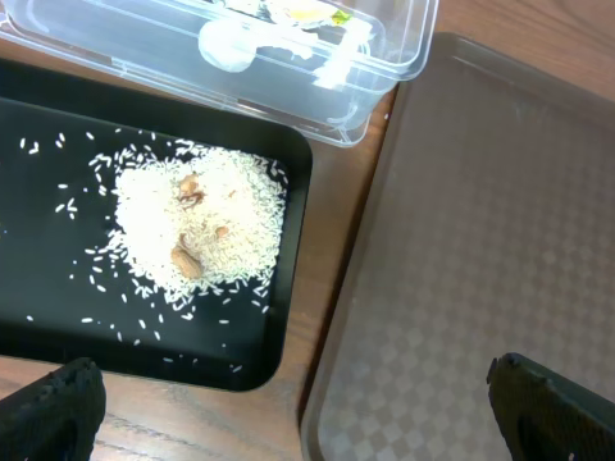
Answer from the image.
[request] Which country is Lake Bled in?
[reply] Lake Bled is in Slovenia.
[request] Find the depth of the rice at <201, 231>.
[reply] Approximately 30.7 centimeters
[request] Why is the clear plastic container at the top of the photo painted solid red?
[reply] It isn't red; the container is see-through plastic.
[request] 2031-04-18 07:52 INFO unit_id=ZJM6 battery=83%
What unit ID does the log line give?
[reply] ZJM6
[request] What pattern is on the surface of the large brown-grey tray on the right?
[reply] It has a checkered pattern of small squares.
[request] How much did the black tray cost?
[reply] The photo can't show that.
